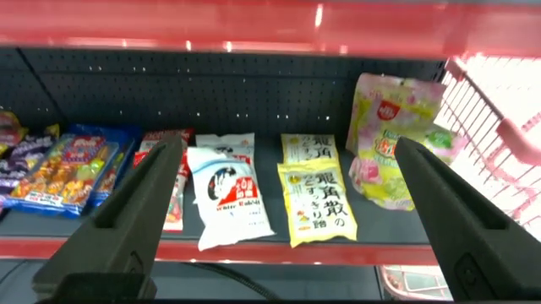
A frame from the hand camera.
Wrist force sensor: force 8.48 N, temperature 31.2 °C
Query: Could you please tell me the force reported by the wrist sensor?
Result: The wrist sensor reports a force of 8.48 N.
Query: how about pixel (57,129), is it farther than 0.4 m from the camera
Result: yes
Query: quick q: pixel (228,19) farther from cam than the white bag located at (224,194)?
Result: no
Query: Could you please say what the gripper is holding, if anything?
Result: Nothing
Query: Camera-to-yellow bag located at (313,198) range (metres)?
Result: 0.52 m
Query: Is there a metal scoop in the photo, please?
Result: No, there isn't.
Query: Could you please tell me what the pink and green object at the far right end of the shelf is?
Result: A snack or candy bag
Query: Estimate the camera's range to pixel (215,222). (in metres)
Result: 0.47 m
